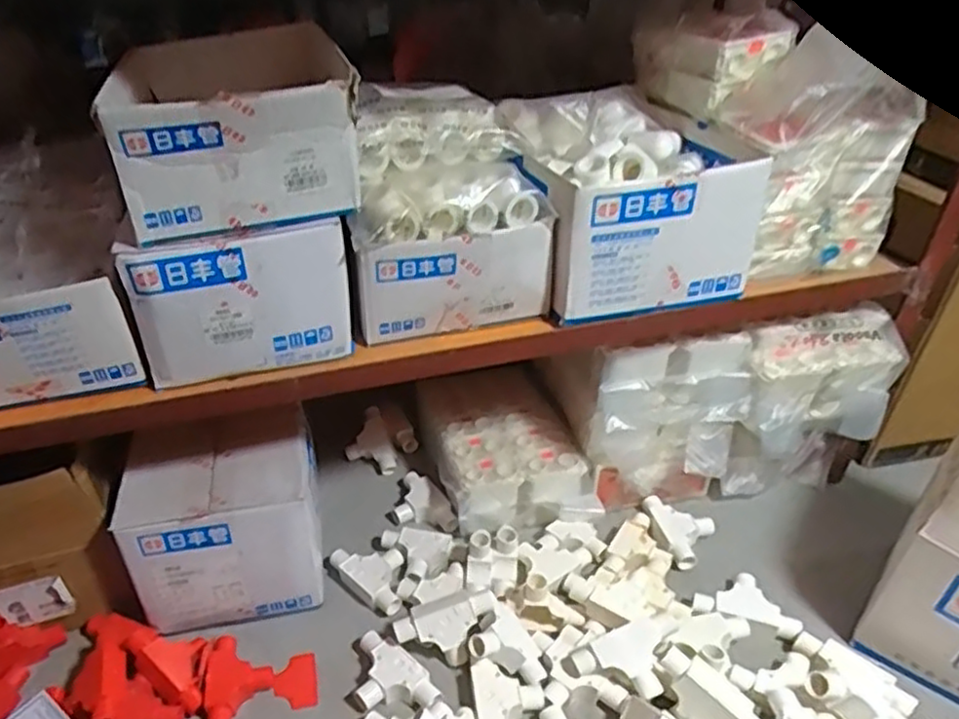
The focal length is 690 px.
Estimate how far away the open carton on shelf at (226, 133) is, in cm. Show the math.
Edges: (92, 115), (359, 73)
Physical span: about 26.1 cm
Span in pixels = sqrt((359 - 92)^2 + (115 - 73)^2) = 270 px
Distance = focal length * physical span / span in pixels = 690 * 26.1 / 270 = 66.7 cm
